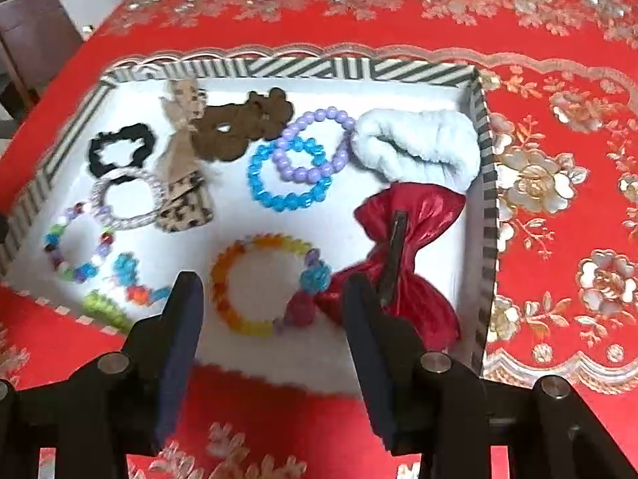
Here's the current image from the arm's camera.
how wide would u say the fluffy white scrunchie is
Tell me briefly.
Just about 1.7 inches.
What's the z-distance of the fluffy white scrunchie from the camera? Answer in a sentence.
It's roughly 9.3 inches from the lens.
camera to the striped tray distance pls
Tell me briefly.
8.3 inches, roughly.
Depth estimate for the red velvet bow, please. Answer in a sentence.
The depth is 8.9 inches.
